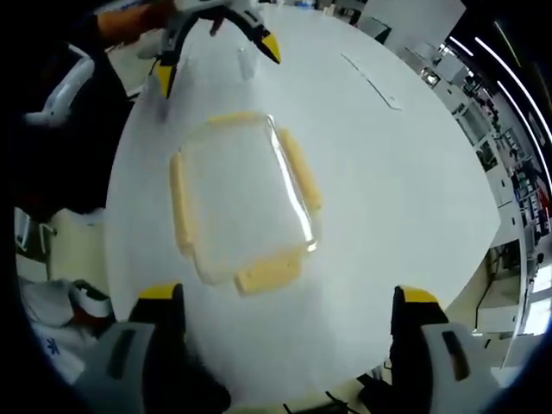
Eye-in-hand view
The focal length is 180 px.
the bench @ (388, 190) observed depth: 24.3cm.
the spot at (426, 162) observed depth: 29.5cm.
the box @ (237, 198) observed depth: 19.8cm.
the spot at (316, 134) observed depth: 25.1cm.
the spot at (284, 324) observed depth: 16.3cm.
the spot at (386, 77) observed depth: 42.2cm.
